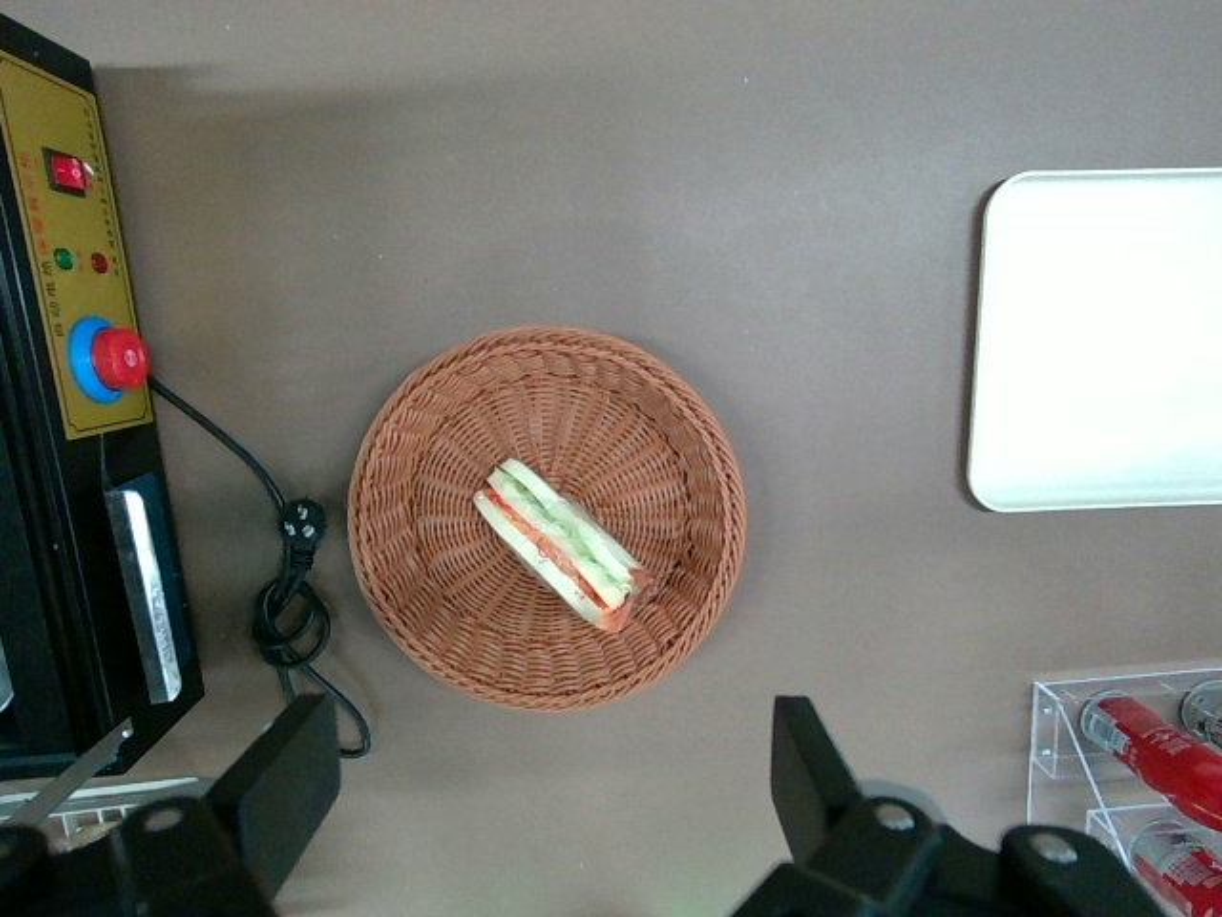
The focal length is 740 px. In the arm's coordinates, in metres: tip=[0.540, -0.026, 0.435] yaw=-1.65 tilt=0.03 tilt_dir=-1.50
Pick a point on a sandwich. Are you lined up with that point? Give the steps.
Sandwich: pixel (558, 545)
Spot straight below the gripper: (582, 449)
Error right in the picture ≈ -0.017 m
Error up in the picture ≈ -0.055 m
Picture right, in the arm's axes = (cos(yaw), sin(yaw)) = (cos(-1.65), sin(-1.65)) = (-0.079, -0.997)
Picture up, in the arm's axes = (-sin(yaw), cos(yaw)) = (0.997, -0.079)
Move = error right * picture right + error up * picture up = -0.017 * (-0.079, -0.997) + (-0.055) * (0.997, -0.079) = (-0.053, 0.021) m
Target = tip + move = (0.540, -0.026) + (-0.053, 0.021) = (0.487, -0.005) m
Length of the move = sqrt((-0.053)^2 + 0.021^2) = 0.057 m
Lined up (within 0.02 m)? 0.057 >= 0.02, so no
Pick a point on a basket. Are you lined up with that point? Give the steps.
Basket: pixel (422, 461)
Spot straight below the gripper: (582, 449)
Error right in the picture ≈ -0.124 m
Error up in the picture ≈ -0.007 m
Picture right, in the arm's axes = (cos(yaw), sin(yaw)) = (cos(-1.65), sin(-1.65)) = (-0.079, -0.997)
Picture up, in the arm's axes = (-sin(yaw), cos(yaw)) = (0.997, -0.079)
Move = error right * picture right + error up * picture up = -0.124 * (-0.079, -0.997) + (-0.007) * (0.997, -0.079) = (0.003, 0.124) m
Target = tip + move = (0.540, -0.026) + (0.003, 0.124) = (0.543, 0.098) m
Length of the move = sqrt(0.003^2 + 0.124^2) = 0.124 m
Lined up (within 0.02 m)? 0.124 >= 0.02, so no
